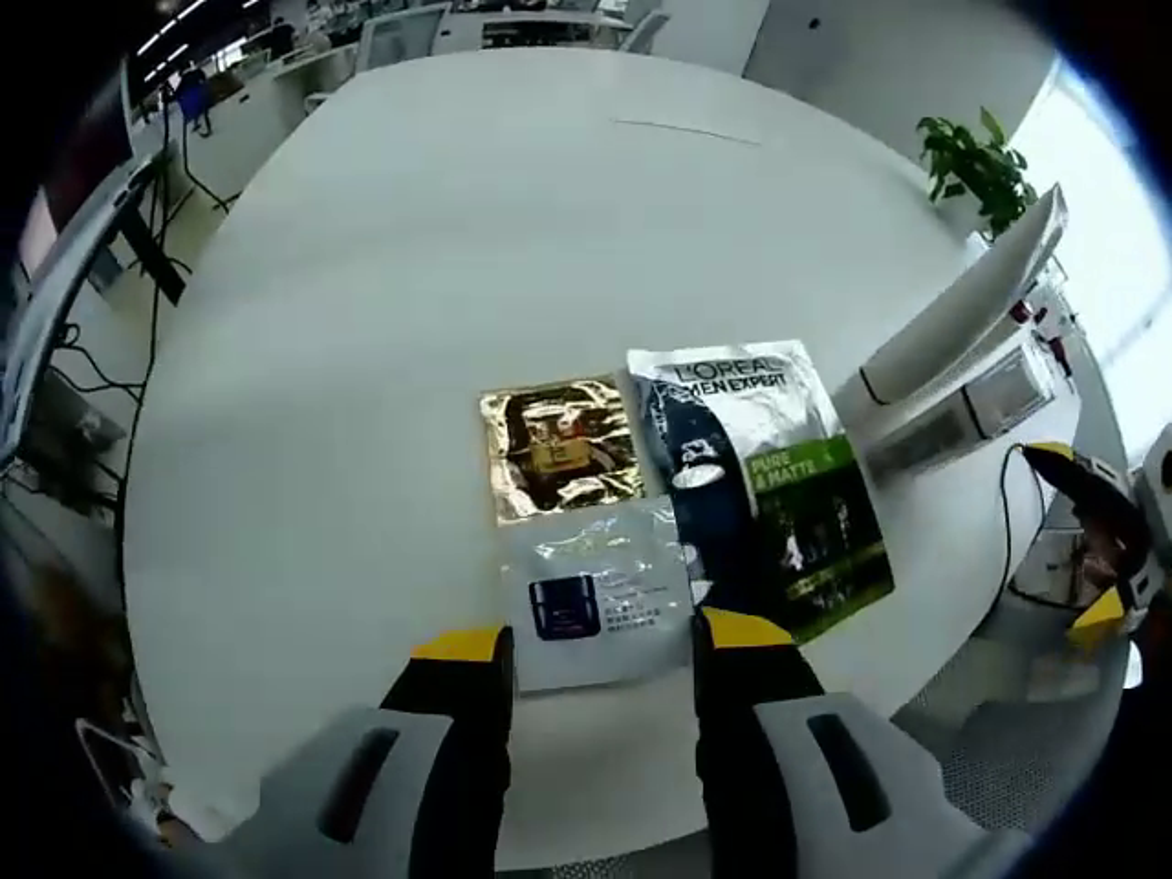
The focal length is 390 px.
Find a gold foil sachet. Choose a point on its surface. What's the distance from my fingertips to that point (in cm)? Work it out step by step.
Where the fingertips would meet: at (586, 588), depth ≈ 12.4 cm
Gold foil sachet: at (559, 438), depth ≈ 16.9 cm
Ahead = object depth − fingertip depth = 16.9 − 12.4 = 4.5 cm
Right of the fingertips ≈ -1.2 cm
Down from the fingertips ≈ -5.1 cm
Total distance = √(ahead² + right² + down²) = √(4.5² + (-1.2)² + (-5.1)²) = 6.9 cm
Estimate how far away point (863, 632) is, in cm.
14.9
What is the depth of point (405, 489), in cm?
15.2
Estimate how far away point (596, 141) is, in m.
0.293
